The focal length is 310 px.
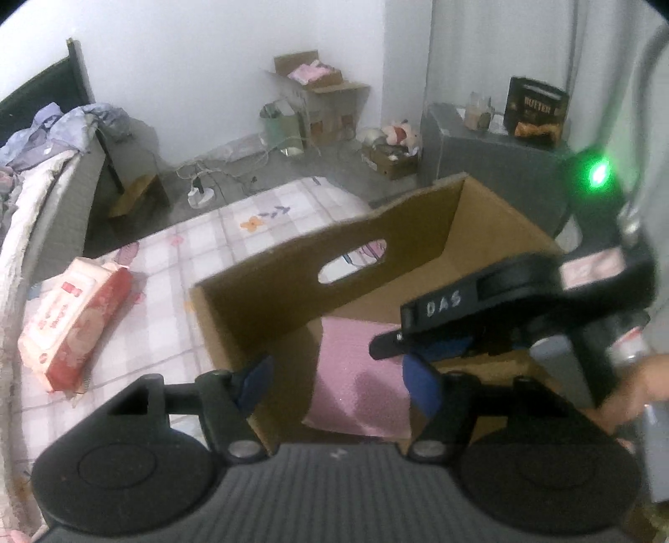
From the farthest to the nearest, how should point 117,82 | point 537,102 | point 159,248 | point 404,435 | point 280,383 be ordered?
1. point 117,82
2. point 537,102
3. point 159,248
4. point 280,383
5. point 404,435

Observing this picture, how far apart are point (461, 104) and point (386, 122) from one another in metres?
0.391

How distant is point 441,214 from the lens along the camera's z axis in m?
0.328

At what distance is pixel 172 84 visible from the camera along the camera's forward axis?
1.212 metres

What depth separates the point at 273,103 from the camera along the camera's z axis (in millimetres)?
1475

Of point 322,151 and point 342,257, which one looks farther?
point 322,151

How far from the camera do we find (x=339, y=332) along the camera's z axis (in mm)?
290

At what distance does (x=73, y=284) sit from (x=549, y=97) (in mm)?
1203

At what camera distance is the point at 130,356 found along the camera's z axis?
0.993ft

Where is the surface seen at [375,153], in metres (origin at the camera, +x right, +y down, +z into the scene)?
(0.162, -0.592, 1.332)

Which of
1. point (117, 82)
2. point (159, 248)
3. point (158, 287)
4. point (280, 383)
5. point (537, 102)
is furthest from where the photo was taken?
point (117, 82)

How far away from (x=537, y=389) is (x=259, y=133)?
74.08 inches

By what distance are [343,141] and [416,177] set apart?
521 millimetres

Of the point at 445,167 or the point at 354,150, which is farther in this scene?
the point at 354,150

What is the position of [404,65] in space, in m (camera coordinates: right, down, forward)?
(0.308, -1.038, 1.199)

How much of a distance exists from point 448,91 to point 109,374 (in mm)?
1631

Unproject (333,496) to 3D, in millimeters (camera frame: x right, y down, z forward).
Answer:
(-1, 38, 46)

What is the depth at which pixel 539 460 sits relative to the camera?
0.048 meters

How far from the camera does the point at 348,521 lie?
40 millimetres

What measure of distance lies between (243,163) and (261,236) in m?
1.285

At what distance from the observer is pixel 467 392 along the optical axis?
0.086 m

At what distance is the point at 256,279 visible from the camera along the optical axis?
251 mm

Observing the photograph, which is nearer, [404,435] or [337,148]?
[404,435]
